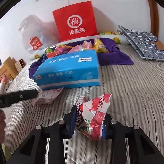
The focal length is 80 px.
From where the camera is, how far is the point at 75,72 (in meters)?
0.147

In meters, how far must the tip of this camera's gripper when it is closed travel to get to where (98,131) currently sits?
0.052

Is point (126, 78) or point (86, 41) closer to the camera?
point (126, 78)

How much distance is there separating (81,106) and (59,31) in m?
0.473

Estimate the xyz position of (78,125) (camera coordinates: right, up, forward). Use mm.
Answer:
(-6, -57, 92)

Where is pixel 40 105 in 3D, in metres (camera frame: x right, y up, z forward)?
(-0.103, -0.055, 0.164)

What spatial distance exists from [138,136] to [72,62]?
0.524 feet

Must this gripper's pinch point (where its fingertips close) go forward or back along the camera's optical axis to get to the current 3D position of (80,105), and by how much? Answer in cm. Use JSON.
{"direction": "back", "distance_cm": 1.9}

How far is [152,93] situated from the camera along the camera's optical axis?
0.119 meters

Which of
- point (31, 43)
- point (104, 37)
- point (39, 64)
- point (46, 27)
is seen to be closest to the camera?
point (39, 64)

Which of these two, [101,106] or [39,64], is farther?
[39,64]

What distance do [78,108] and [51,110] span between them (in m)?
0.082

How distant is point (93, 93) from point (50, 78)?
0.099m

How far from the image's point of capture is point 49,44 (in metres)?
0.429

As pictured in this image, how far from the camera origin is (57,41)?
456 mm

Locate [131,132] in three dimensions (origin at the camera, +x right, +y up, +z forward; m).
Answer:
(0.050, -0.051, 0.055)

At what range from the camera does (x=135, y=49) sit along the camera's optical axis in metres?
0.255

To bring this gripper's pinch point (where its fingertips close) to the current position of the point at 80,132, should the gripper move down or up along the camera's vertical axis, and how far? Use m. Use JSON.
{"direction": "down", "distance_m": 0.037}

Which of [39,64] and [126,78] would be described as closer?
[126,78]

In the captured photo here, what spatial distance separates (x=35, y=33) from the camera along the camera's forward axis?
35.3cm

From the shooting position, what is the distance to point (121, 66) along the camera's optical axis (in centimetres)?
20.9

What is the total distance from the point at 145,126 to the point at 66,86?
18.4 centimetres

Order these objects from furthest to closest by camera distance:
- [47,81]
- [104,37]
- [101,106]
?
1. [104,37]
2. [47,81]
3. [101,106]

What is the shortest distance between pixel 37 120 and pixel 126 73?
250 millimetres

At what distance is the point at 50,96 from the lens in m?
0.156

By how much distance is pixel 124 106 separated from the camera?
12.3cm

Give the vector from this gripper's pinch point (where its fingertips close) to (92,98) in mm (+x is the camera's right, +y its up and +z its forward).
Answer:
(12, 13, 26)
